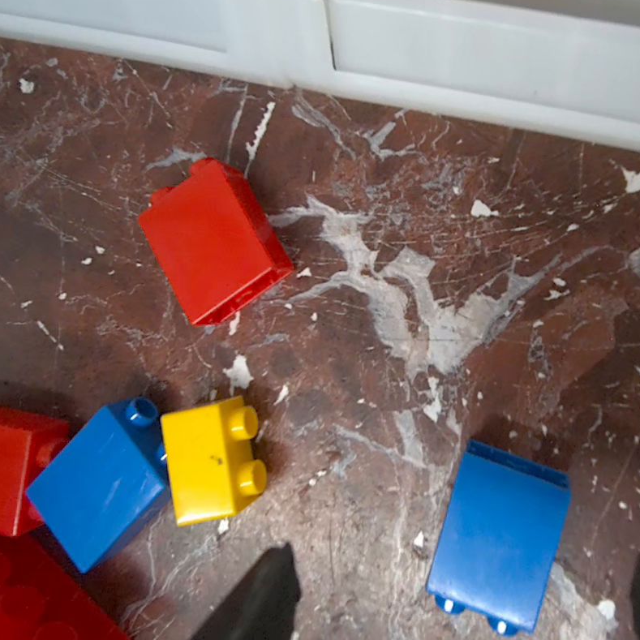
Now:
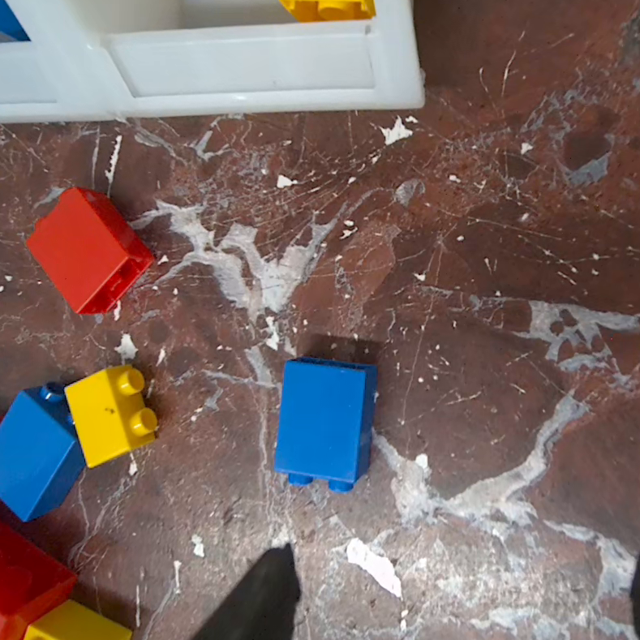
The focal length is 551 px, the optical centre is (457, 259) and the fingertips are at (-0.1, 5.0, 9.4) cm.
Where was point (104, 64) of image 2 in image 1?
[312, 19]
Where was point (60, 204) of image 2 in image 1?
[192, 178]
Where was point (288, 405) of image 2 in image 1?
[458, 507]
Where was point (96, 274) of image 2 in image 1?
[228, 281]
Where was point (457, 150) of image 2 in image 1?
out of view
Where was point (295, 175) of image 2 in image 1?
[497, 204]
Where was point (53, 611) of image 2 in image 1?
out of view
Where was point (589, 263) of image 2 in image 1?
out of view
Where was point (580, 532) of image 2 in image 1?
out of view
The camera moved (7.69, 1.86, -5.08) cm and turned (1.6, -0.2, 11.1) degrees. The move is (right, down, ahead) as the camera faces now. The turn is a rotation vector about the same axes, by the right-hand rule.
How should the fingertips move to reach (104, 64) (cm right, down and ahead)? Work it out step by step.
Match in image 1: (312, 19)
Lens distortion: small
With the camera's turn undone = (312, 19) rotated by (-1.6, 0.2, -11.1) degrees = (274, 69)
Parallax in x = 274 - 104 = 170 px
Pixels from centre = 274 - 457 = -183 px
Depth = (focal length * move right - pixels from centre * move ahead) / parallax = (551 * 7.69 - (-183) * (-5.08)) / 170 = (4237.19 - 929.64) / 170 = 3307.55 / 170 = 19.5 cm
Right of the camera ~ -12.5 cm
Down from the camera ~ -6.5 cm
From the fingertips = (right, down, depth) - fingertips = (-12.5, -6.5, 19.5) - (-0.1, 5.0, 9.4) = (-12.4, -11.5, 10.1) cm
Between the fingers? no
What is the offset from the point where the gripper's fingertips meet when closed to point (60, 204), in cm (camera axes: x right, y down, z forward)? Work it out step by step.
Match in image 1: (192, 178)
Lens distortion: small
With the camera's turn undone = (192, 178) rotated by (-1.6, 0.2, -11.1) degrees = (186, 246)
Parallax in x = 186 - 60 = 126 px
Pixels from centre = 186 - 457 = -271 px
Depth = (focal length * move right - pixels from centre * move ahead) / parallax = (551 * 7.69 - (-271) * (-5.08)) / 126 = (4237.19 - 1376.68) / 126 = 2860.51 / 126 = 22.7 cm
Right of the camera ~ -16.4 cm
Down from the camera ~ -2.1 cm
From the fingertips = (right, down, depth) - fingertips = (-16.4, -2.1, 22.7) - (-0.1, 5.0, 9.4) = (-16.3, -7.1, 13.3) cm
Between the fingers? no
